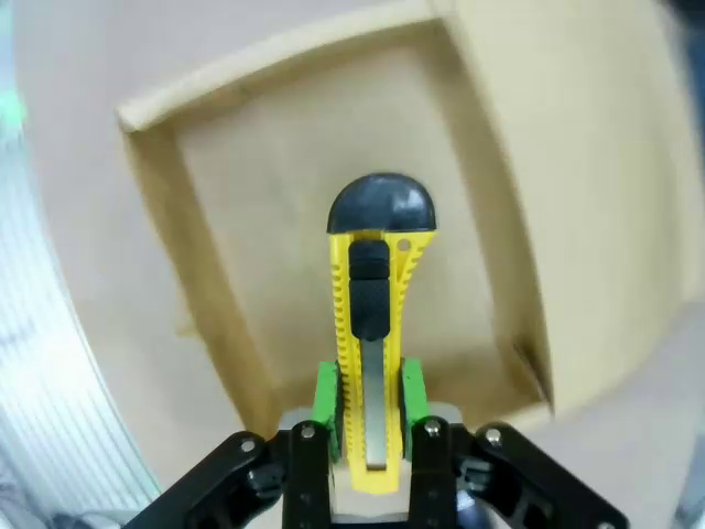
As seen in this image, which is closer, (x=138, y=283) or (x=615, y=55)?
(x=615, y=55)

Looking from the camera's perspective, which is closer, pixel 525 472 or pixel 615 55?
pixel 525 472

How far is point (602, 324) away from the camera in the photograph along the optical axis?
20.8cm

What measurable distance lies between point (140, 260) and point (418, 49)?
0.851 ft

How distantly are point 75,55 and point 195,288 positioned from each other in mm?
243

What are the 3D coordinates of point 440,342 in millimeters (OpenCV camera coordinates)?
(66, 52, 292)

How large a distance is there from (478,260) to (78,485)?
68.5 centimetres

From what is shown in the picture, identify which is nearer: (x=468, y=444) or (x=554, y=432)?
(x=468, y=444)

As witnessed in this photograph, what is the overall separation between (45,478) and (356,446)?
706 millimetres

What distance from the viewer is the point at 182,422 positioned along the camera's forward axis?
30.4 cm

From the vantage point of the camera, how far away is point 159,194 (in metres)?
0.205

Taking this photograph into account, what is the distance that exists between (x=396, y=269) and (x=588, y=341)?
0.512 ft

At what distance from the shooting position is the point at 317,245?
27.7 cm

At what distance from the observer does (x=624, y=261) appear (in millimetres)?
207

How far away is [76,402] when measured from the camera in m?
0.452

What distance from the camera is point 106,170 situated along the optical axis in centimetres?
26.4

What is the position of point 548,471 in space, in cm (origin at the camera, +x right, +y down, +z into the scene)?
(4.9, 4.9, 8.2)

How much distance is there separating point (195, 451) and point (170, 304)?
13.6 centimetres

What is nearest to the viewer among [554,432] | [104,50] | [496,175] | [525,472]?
[525,472]

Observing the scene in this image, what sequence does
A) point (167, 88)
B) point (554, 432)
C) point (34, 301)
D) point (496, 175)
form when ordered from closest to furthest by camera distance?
point (167, 88), point (496, 175), point (554, 432), point (34, 301)

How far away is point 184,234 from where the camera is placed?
0.226 m

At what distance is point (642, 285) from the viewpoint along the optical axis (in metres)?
0.216

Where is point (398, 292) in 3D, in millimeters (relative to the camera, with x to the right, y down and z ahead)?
(15, 6, 130)
